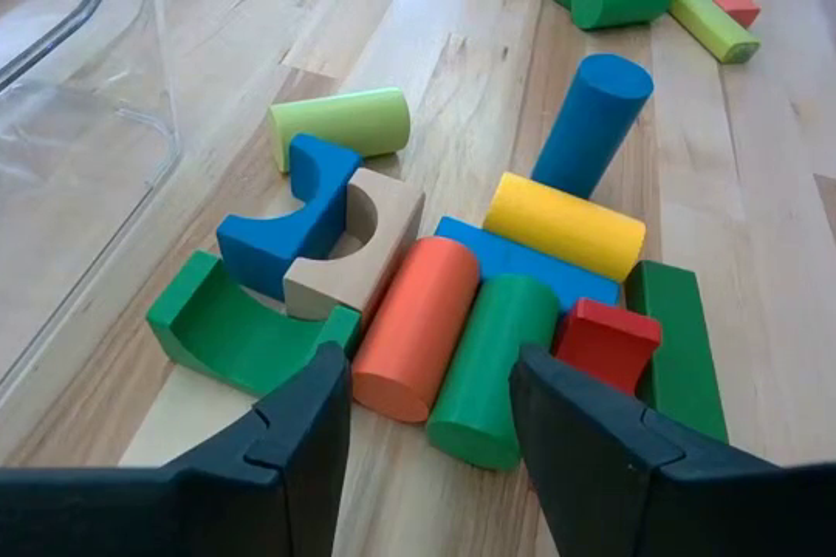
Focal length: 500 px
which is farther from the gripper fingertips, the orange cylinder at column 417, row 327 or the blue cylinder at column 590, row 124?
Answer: blue cylinder
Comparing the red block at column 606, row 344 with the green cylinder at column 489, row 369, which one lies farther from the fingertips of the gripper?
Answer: red block
